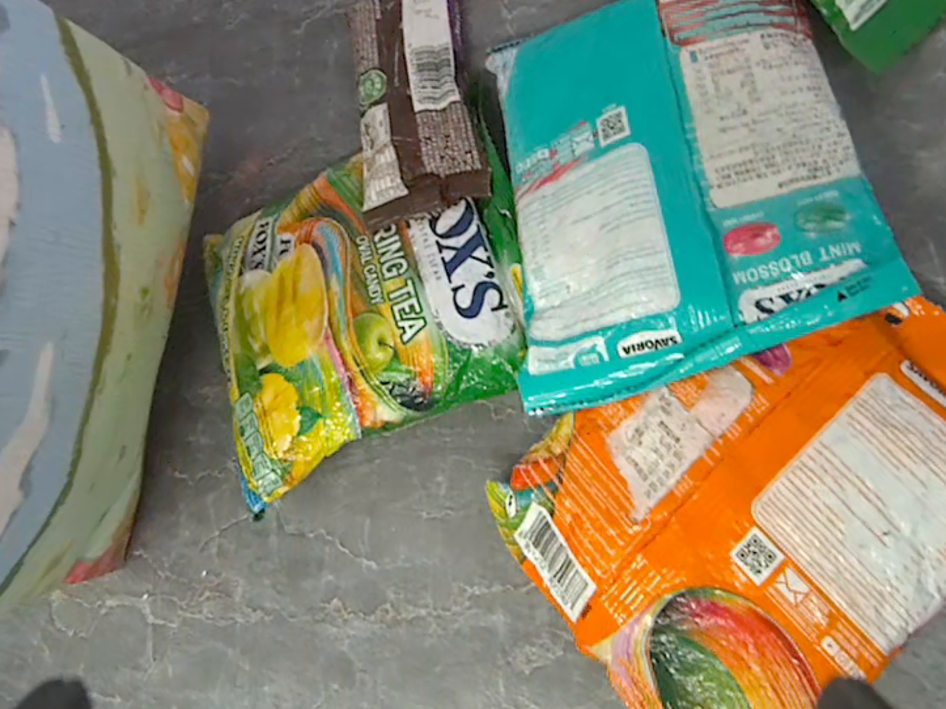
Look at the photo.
If fog creeps into the image from the top edge, which of the teal packet at (709, 242) or the orange packet at (753, 521) is swallowed first?
the teal packet

Of the right or left border of the picture, which does the orange packet at (753, 521) sit away from?
left

